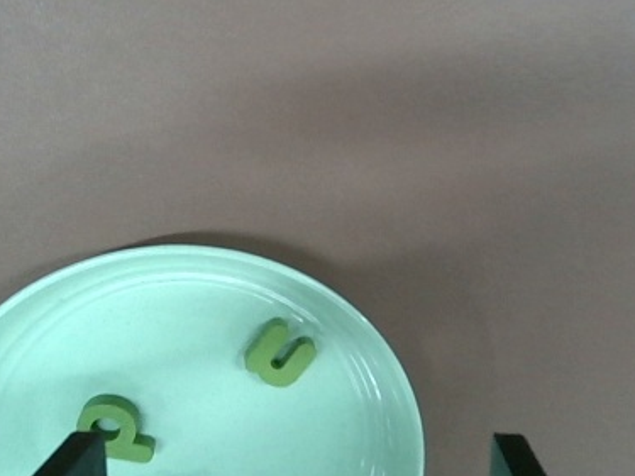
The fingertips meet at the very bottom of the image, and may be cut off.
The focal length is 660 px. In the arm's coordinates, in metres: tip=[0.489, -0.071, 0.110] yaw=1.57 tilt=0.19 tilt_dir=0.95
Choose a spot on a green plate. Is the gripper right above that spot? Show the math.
Green plate: at (11, 351)
Where the gripper would land: (272, 323)
Error right in the image ≈ -0.104 m
Error up in the image ≈ -0.005 m
Image right, in the arm's axes = (cos(yaw), sin(yaw)) = (cos(1.57), sin(1.57)) = (0.001, 1.000)
Image up, in the arm's axes = (-sin(yaw), cos(yaw)) = (-1.000, 0.001)
Move = error right × image right + error up × image up = -0.104 × (0.001, 1.000) + (-0.005) × (-1.000, 0.001) = (0.005, -0.104) m
Goal = tip + move = (0.489, -0.071) + (0.005, -0.104) = (0.494, -0.175) m
Distance to move = √(0.005² + (-0.104)²) = 0.104 m
Lined up (within 0.02 m)? 0.104 ≥ 0.02, so no
